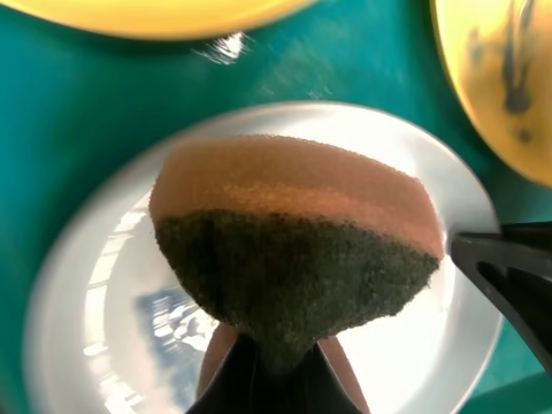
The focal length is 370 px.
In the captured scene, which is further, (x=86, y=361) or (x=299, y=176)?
(x=86, y=361)

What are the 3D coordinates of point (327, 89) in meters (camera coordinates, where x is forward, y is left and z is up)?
(0.133, -0.018, 0.042)

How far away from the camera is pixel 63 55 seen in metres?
0.113

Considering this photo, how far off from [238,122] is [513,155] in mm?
107

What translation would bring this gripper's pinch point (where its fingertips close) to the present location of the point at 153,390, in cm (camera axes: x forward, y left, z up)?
(6.2, 5.1, -4.4)

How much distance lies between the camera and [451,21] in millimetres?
130

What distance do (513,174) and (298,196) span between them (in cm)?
13.4

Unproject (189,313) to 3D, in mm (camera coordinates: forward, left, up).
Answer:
(148, 35, -42)

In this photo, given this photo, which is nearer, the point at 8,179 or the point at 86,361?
the point at 8,179

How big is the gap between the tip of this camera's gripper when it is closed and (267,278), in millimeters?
32

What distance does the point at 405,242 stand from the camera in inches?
2.98

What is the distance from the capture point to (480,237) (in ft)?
0.469

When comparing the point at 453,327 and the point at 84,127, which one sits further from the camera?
the point at 453,327

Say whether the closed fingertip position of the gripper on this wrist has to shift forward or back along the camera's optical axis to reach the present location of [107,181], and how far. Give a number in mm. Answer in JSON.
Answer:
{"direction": "forward", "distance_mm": 32}

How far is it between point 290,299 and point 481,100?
11.5cm

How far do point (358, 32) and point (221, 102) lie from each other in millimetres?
53

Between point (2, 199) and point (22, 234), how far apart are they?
0.013m

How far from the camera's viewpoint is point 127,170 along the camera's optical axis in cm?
12.8

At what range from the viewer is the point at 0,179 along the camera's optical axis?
120mm

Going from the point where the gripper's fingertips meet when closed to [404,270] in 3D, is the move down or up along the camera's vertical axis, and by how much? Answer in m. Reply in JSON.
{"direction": "up", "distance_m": 0.021}

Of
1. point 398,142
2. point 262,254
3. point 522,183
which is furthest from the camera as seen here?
point 522,183

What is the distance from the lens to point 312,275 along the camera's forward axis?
0.229 ft

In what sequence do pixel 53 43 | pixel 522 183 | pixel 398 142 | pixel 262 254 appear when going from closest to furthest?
pixel 262 254, pixel 53 43, pixel 398 142, pixel 522 183

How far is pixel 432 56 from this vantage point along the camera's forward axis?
137mm

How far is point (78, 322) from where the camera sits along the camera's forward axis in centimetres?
14.0

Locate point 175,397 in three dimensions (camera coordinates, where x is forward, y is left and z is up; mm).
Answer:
(161, 44, -83)

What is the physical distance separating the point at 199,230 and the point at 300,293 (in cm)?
2.3
